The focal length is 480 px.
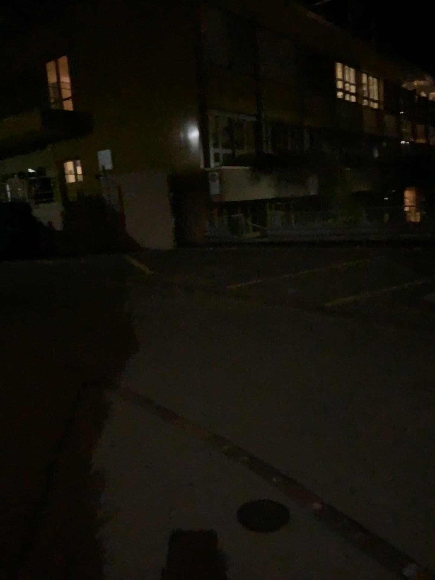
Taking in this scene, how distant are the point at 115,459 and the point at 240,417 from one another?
99 cm

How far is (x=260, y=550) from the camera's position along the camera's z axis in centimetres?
220

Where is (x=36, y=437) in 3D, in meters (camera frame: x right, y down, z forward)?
(-1.28, 1.09, 3.43)

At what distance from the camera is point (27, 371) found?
4816 mm

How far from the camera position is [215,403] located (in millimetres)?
3879

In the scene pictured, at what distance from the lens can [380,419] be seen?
343cm

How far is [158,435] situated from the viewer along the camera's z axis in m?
3.38

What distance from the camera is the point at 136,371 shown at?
4.73 meters

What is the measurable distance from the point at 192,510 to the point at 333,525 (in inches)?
27.8

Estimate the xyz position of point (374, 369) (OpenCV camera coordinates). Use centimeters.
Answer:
(144, 78, 442)

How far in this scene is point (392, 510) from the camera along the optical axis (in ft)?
7.99

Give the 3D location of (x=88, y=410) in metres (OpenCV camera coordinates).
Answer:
(-1.03, 1.01, 3.88)

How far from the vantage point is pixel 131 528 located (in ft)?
7.81

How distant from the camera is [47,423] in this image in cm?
365

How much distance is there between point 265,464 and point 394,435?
36.6 inches

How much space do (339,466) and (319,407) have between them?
846mm
